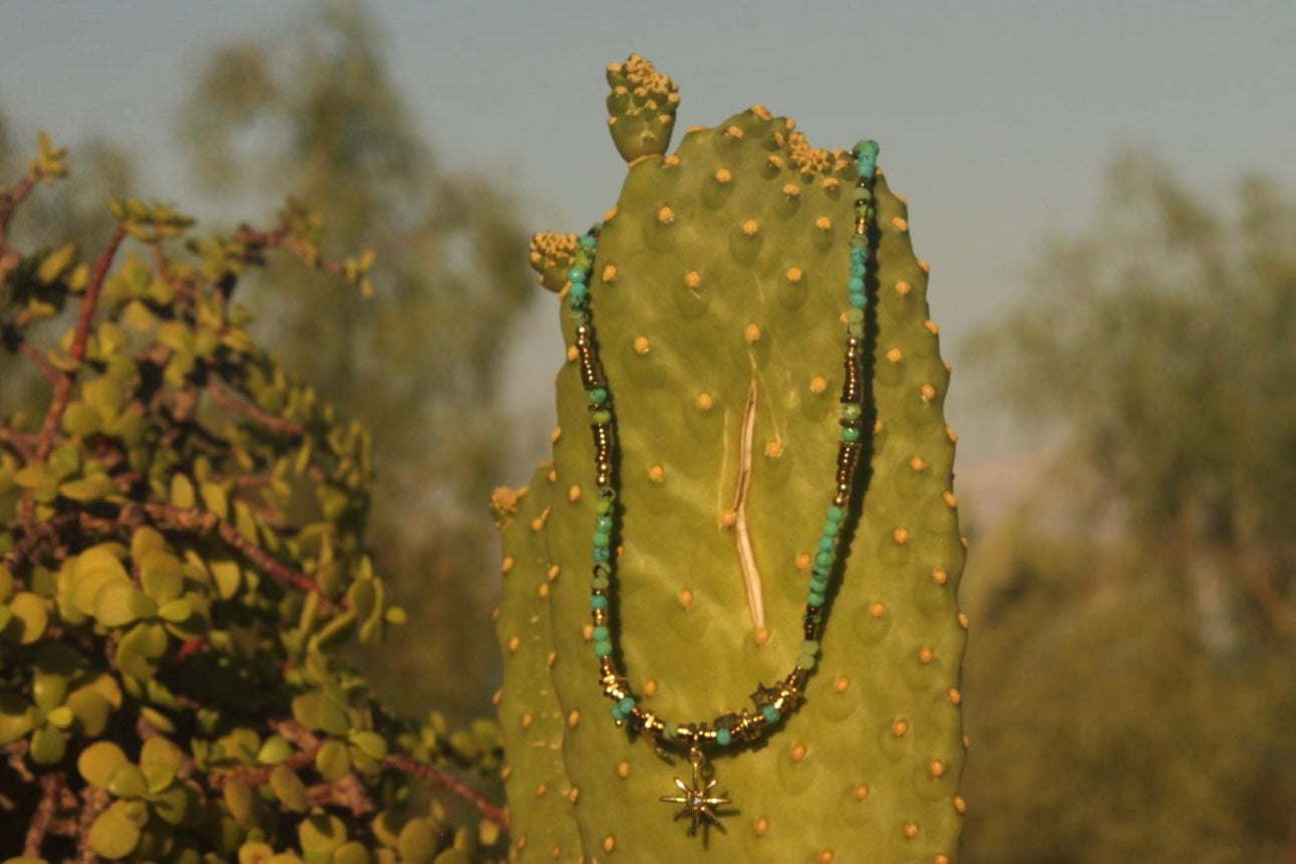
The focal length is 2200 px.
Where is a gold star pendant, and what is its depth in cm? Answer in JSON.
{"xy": [696, 794], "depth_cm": 54.7}
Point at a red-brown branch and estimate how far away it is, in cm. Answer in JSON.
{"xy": [231, 540], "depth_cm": 60.7}
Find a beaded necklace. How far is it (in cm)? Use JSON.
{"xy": [826, 545], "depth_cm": 53.5}
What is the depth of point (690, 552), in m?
0.556
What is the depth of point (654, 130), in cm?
57.2
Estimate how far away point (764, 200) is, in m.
0.557
